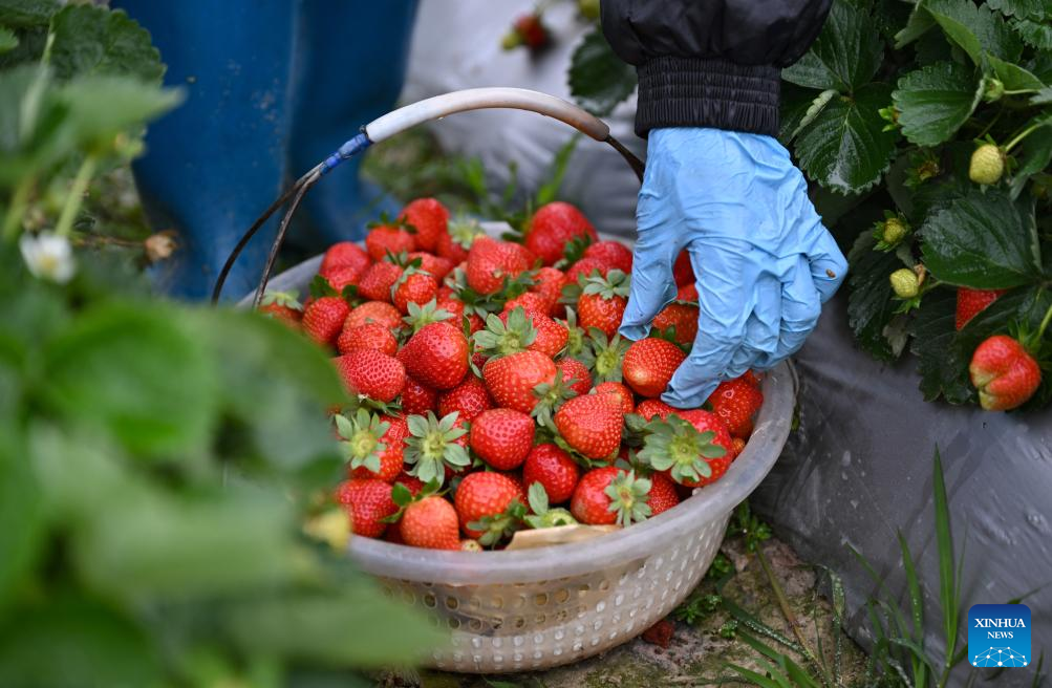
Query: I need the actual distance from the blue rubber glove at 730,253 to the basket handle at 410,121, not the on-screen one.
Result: 213 millimeters
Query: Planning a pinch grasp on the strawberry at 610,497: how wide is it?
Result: 35 millimeters
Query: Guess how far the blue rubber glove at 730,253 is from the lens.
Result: 922 millimeters
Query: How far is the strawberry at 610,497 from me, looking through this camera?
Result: 899 millimeters
